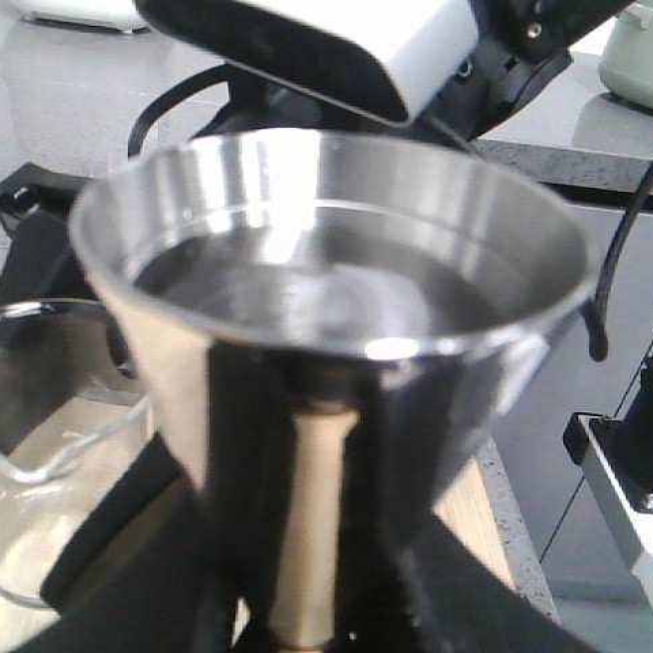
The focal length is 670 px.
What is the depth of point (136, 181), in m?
0.101
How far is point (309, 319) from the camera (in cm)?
12.1
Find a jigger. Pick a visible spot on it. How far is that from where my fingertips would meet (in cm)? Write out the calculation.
Where the fingertips would meet: at (300, 489), depth: about 11.6 cm
Jigger: at (333, 302), depth: about 12.5 cm
Ahead = object depth - fingertip depth = 12.5 - 11.6 = 0.9 cm
Right of the fingertips: about 0.6 cm
Down from the fingertips: about -3.2 cm
Straight-line distance = sqrt(ahead^2 + right^2 + down^2) = sqrt(0.9^2 + 0.6^2 + (-3.2)^2) = 3.4 cm
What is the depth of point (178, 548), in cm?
7.3
